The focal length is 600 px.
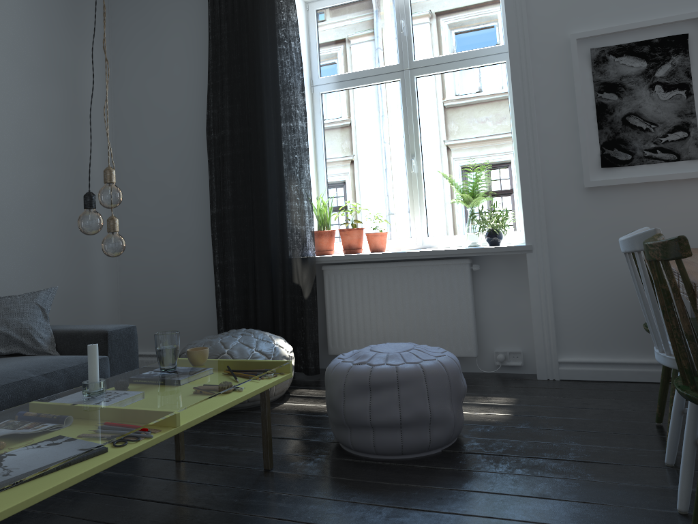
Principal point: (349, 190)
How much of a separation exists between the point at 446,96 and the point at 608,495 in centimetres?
286

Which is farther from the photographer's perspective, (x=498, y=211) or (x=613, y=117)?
(x=498, y=211)

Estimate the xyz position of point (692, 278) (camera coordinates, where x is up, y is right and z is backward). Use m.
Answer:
(-0.21, 0.83, -1.45)

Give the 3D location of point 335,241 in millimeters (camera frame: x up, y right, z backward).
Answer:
(-384, -101, -4542)

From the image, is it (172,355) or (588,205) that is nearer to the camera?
(172,355)

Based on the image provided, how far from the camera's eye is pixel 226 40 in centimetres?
425

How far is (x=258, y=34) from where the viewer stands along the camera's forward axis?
417cm

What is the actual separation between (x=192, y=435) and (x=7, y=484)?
698 centimetres

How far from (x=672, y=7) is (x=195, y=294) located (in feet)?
11.8

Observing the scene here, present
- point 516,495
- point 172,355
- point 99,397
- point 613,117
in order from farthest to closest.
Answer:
point 99,397
point 613,117
point 172,355
point 516,495

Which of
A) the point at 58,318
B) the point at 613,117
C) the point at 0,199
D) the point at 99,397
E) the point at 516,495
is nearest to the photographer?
the point at 516,495

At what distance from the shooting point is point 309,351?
385 cm

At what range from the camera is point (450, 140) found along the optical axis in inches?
167

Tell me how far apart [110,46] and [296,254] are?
2427 millimetres

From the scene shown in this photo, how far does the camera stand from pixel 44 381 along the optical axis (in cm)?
268

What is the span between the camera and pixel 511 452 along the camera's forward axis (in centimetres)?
235

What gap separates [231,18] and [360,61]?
0.99m

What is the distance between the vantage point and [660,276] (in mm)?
1503

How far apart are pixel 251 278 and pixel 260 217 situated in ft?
1.35

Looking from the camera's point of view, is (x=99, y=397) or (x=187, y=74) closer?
(x=187, y=74)

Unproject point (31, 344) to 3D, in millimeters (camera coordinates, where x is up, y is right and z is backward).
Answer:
(-802, -1652, -3118)

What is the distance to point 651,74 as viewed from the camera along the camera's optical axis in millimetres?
3316

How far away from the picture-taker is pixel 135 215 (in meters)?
4.68
